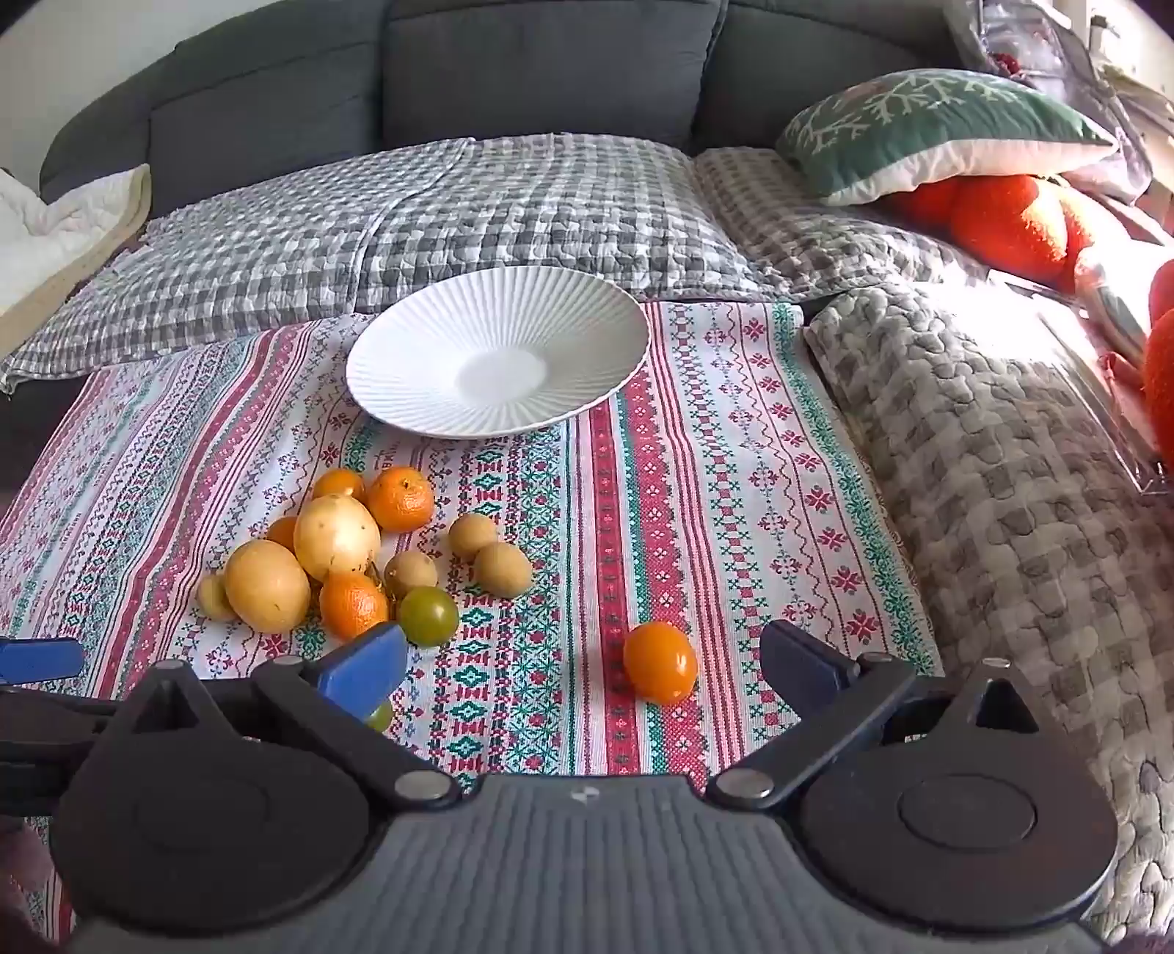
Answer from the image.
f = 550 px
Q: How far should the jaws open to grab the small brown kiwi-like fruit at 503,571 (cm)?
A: That'd be about 3.0 cm.
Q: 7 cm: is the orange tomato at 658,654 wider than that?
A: no
